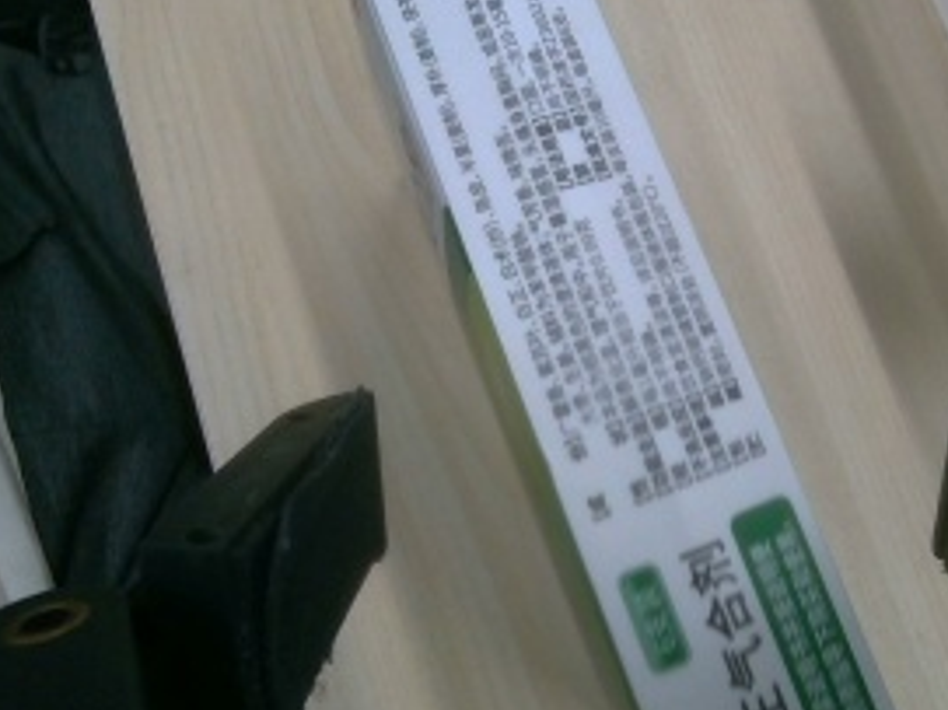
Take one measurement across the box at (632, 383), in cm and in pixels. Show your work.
Actual size ≈ 2.7 cm
Edge pixels: (531, 424), (739, 341)
Size in pixels = sqrt((739 - 531)^2 + (424 - 341)^2) = 224 px
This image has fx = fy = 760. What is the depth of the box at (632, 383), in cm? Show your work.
Distance = focal length * actual size / size in pixels = 760 * 2.7 / 224 = 9.2 cm
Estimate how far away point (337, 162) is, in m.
0.183
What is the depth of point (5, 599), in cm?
23.1
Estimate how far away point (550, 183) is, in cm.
8.9
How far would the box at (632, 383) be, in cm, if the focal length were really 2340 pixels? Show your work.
Distance = focal length * actual size / size in pixels = 2340 * 2.7 / 224 = 28.2 cm
